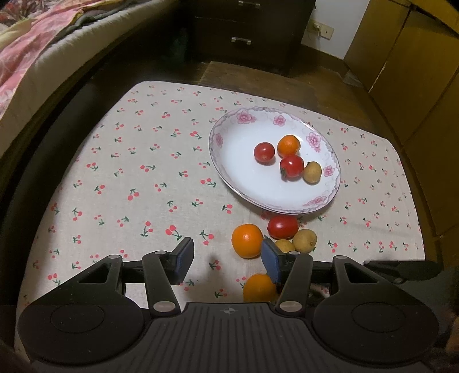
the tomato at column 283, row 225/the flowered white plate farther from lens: the flowered white plate
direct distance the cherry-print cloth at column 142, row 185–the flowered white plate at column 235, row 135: 6 inches
